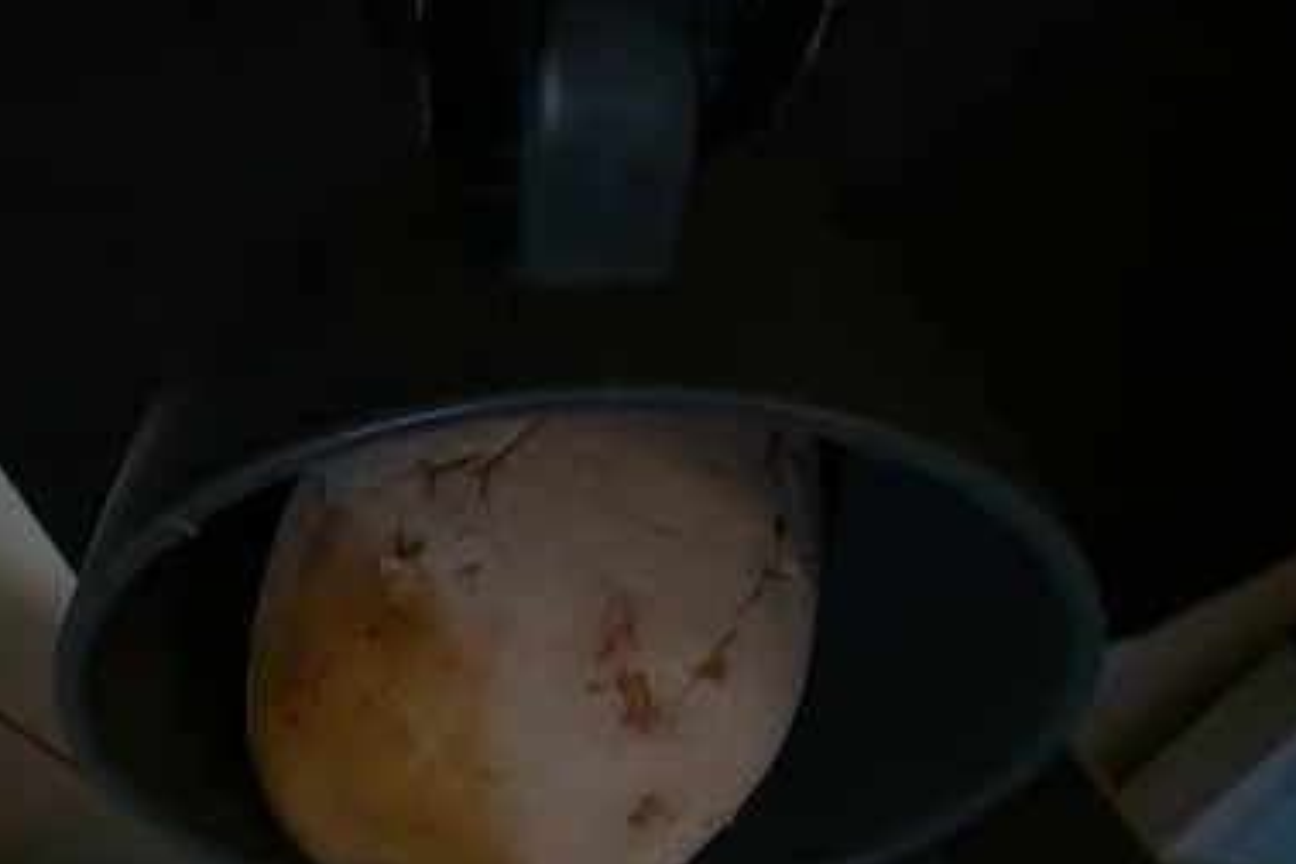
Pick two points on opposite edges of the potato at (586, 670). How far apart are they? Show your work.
True size ≈ 5.3 cm
Endpoints: (252, 670), (804, 670)
Size in pixels = 804 − 252 = 552 px
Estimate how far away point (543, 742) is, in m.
0.116
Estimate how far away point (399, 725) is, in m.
0.120
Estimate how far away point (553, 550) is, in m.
0.113
